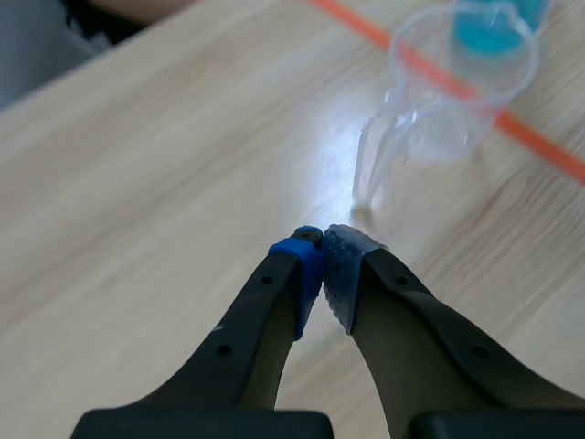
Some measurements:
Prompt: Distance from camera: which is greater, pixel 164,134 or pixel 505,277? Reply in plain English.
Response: From the camera's viewpoint, the farther of pixel 164,134 and pixel 505,277 is pixel 164,134.

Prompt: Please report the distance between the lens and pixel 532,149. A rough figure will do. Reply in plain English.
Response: Pixel 532,149 lies at roughly 29cm from the camera.

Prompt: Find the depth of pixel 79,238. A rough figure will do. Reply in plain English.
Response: Pixel 79,238 appears at a camera distance of 29cm.

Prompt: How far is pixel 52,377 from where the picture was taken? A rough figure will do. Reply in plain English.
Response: In camera coordinates, pixel 52,377 has a depth of 24cm.

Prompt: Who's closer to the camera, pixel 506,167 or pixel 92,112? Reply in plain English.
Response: In the comparison between pixel 506,167 and pixel 92,112, the closer to the camera is pixel 506,167.

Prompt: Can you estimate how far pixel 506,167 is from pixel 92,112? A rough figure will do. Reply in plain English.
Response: The distance separating pixel 92,112 and pixel 506,167 is roughly 38cm.

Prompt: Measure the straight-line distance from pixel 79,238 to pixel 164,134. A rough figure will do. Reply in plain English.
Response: The vector from pixel 79,238 to pixel 164,134 has a length of 11cm.

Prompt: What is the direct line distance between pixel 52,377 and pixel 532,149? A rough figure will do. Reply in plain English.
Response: A straight line from pixel 52,377 to pixel 532,149 would be 40cm long.

